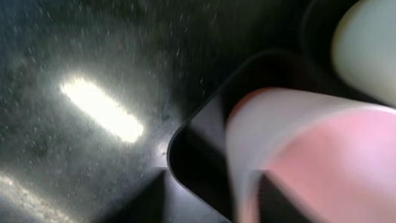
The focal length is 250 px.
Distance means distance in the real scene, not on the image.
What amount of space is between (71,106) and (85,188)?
0.081 m

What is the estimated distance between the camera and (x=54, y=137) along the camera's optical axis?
6.21 inches

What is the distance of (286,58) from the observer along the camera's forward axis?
15.5cm

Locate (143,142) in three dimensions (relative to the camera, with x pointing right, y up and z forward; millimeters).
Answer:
(-36, -21, 163)

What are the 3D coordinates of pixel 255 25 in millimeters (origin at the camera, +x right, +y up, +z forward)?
(36, 53, 150)

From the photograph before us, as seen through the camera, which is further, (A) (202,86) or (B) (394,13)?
(A) (202,86)

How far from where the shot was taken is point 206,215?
181 millimetres

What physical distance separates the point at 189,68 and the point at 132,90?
39mm

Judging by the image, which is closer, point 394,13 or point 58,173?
point 394,13

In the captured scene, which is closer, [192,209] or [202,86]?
[202,86]

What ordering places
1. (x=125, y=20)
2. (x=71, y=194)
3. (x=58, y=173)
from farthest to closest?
(x=58, y=173) > (x=125, y=20) > (x=71, y=194)

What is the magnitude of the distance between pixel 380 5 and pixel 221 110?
98 mm

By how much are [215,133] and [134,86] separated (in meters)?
0.061

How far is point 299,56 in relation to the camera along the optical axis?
0.155 metres

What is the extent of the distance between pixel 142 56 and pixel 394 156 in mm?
134

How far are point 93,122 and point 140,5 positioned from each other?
7.8cm

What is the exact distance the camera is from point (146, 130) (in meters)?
0.161

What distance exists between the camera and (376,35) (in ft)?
0.356

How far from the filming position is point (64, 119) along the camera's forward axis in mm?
155

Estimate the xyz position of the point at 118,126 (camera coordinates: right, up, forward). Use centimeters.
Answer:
(-5.2, -1.0, 15.9)

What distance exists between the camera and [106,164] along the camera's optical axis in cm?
16.5

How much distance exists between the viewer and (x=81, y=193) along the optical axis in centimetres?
8.7

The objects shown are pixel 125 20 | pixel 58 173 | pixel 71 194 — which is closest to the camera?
pixel 71 194
